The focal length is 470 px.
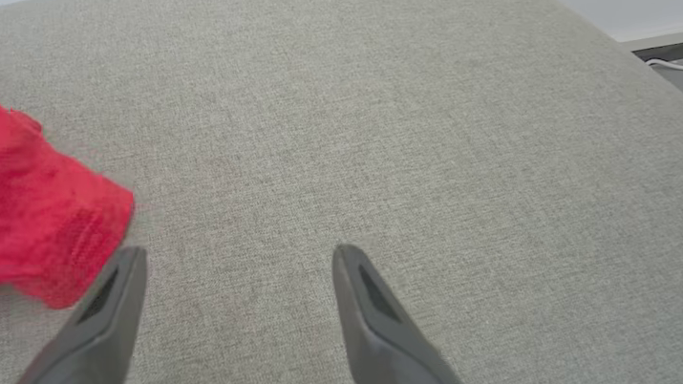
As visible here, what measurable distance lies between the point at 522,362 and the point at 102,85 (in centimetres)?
25.5

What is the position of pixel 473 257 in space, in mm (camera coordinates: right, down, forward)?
(56, 29, 217)

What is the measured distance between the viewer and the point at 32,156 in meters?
0.161

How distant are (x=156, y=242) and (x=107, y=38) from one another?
0.178m

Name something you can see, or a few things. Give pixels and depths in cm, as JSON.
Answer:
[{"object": "cushion", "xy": [408, 107], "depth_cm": 27.3}]

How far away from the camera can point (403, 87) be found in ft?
0.932

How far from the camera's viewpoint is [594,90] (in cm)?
30.7

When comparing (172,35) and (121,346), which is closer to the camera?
(121,346)

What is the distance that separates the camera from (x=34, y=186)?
161 mm

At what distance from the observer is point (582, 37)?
0.351 meters

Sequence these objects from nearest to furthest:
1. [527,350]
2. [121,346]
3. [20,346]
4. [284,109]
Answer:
[121,346] → [20,346] → [527,350] → [284,109]

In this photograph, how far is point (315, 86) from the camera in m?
0.276

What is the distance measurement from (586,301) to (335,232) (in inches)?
4.21

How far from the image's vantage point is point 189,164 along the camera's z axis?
22.6 cm

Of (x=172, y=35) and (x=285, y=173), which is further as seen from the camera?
(x=172, y=35)

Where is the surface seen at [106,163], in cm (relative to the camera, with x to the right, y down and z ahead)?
(-11.7, -1.5, 21.9)

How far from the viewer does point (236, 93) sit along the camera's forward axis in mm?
265

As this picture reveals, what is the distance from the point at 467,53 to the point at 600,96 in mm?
79
